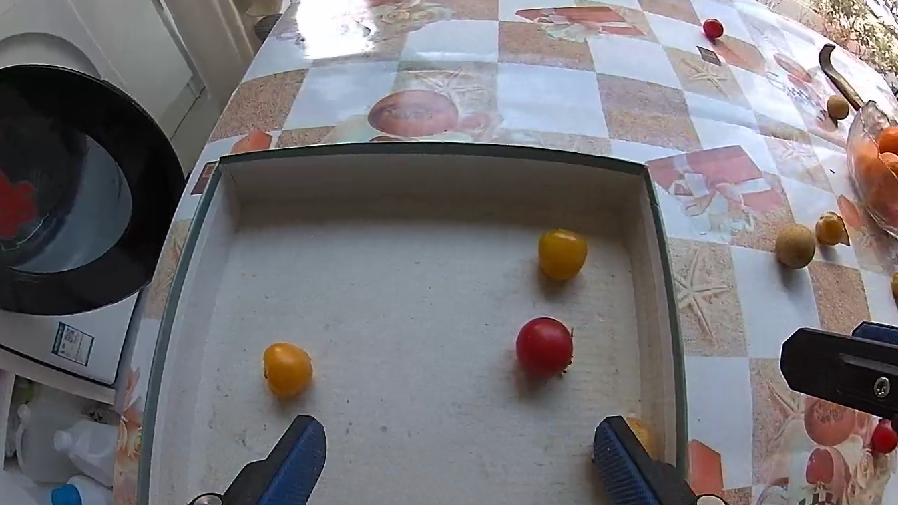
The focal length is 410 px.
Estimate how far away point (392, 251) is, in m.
0.19
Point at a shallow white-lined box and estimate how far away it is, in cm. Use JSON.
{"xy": [428, 151], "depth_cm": 17.3}
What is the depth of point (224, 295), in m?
0.18
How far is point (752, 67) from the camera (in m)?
0.25
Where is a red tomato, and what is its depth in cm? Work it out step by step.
Location: (543, 345)
Endpoints: (544, 316), (544, 380)
Span in the image = 380 - 316 = 64 px
Real span: about 2.4 cm
Distance = focal length * real span / span in the image = 410 * 2.4 / 64 = 15.4 cm
